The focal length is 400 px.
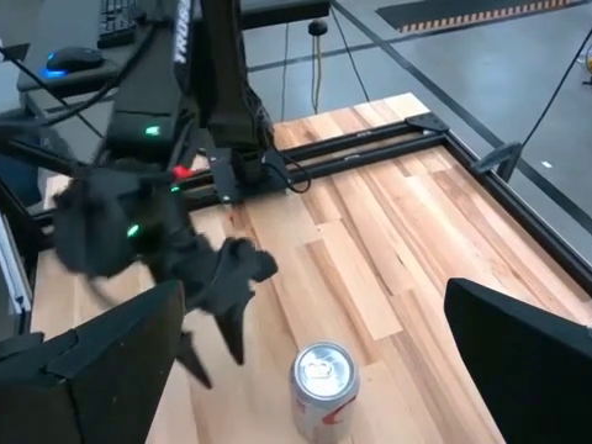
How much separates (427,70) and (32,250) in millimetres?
2708

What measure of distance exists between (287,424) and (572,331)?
42.2 cm

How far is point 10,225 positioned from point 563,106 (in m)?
2.774

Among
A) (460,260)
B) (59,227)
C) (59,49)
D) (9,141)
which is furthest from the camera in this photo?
(59,49)

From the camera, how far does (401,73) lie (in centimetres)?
271.5

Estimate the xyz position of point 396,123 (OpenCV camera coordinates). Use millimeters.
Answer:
(195, -191, 788)

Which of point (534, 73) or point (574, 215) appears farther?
point (534, 73)

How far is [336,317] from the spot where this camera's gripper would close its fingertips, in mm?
432

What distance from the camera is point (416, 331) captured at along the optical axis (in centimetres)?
51.1

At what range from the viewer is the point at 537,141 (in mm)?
2166

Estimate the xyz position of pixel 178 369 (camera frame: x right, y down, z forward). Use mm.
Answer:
(-145, 181, 483)

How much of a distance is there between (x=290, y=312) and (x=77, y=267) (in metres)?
0.302

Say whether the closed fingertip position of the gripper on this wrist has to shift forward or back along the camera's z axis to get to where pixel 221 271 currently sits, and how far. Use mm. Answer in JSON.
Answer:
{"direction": "forward", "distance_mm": 221}

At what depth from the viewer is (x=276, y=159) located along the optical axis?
2.244 feet

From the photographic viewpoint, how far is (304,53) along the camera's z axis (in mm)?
2841

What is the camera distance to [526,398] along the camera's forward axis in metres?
0.078

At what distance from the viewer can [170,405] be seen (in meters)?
0.455

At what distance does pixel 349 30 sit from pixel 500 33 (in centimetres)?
113.4

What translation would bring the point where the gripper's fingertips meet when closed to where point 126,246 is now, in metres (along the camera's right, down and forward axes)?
(-0.131, -0.002, 0.178)

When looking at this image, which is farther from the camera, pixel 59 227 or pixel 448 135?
pixel 448 135

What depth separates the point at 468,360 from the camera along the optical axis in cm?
9.7

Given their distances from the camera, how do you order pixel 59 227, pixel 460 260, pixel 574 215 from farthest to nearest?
1. pixel 574 215
2. pixel 460 260
3. pixel 59 227

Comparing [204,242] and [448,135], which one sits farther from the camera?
[448,135]

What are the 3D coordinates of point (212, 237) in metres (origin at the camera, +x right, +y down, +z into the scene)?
(-0.131, 0.024, 0.625)

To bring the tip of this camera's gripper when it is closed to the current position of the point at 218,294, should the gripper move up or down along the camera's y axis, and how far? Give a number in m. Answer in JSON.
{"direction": "down", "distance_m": 0.040}

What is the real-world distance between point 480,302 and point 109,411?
0.080 metres

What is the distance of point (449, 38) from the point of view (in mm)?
3045
